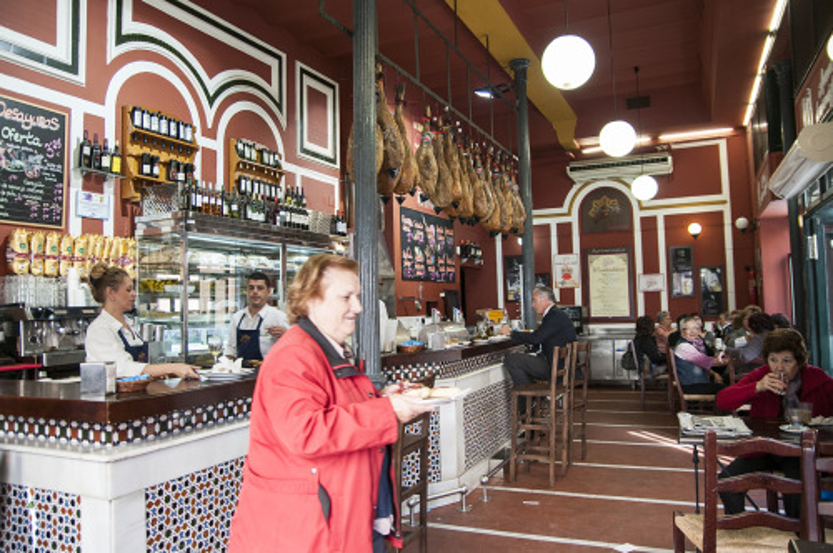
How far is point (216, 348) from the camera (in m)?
3.62
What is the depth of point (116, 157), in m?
4.97
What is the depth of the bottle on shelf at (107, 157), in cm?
490.2
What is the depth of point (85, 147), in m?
4.81
